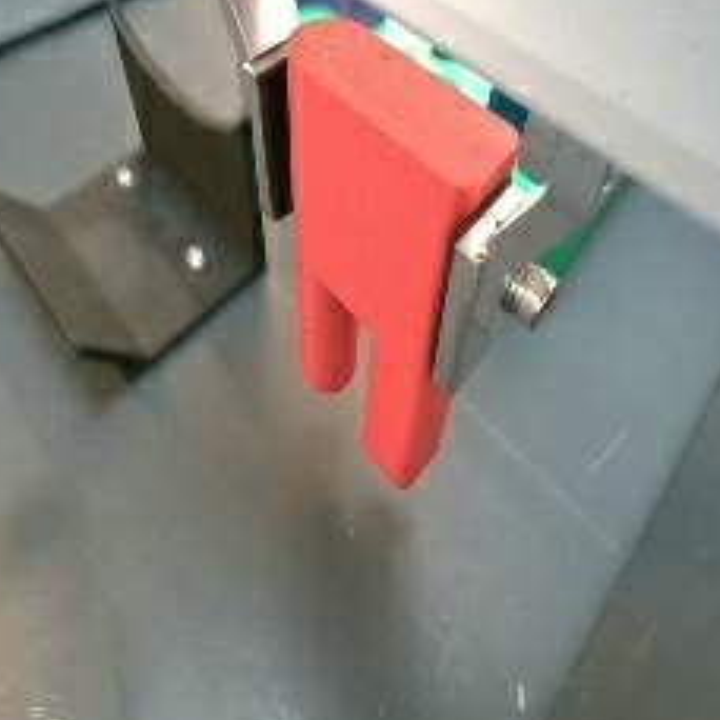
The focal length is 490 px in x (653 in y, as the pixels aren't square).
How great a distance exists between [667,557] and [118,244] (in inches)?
11.49

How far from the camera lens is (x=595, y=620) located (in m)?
0.20

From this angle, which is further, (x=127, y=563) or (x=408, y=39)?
(x=408, y=39)

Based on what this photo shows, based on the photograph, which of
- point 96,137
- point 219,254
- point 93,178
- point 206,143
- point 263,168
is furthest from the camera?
point 96,137

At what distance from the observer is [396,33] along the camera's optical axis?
0.31 m

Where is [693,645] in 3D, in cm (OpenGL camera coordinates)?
(11.0, -7.1, -16.5)

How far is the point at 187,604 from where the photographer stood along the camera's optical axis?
19.4 centimetres

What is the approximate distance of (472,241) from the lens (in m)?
0.10

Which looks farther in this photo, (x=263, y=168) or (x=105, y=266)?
(x=105, y=266)

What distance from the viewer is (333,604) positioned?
197 millimetres

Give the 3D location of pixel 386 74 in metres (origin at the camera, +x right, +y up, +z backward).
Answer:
(0.007, 0.053, -0.121)

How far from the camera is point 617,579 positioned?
0.21 metres

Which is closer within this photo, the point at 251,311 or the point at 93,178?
the point at 251,311

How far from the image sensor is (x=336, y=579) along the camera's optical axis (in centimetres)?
20.2

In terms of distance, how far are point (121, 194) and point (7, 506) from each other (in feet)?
0.50

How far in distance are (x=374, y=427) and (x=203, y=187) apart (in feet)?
0.56

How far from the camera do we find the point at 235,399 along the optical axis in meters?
0.24

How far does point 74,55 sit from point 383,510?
0.37 meters

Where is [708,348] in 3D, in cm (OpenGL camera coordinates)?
(18.7, 0.4, -26.8)

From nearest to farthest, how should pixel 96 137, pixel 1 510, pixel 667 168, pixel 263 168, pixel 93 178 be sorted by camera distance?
pixel 667 168 < pixel 263 168 < pixel 1 510 < pixel 93 178 < pixel 96 137

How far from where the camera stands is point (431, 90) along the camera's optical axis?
0.387ft

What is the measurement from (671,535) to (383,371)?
13.8 centimetres

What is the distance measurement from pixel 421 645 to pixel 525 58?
0.17 m
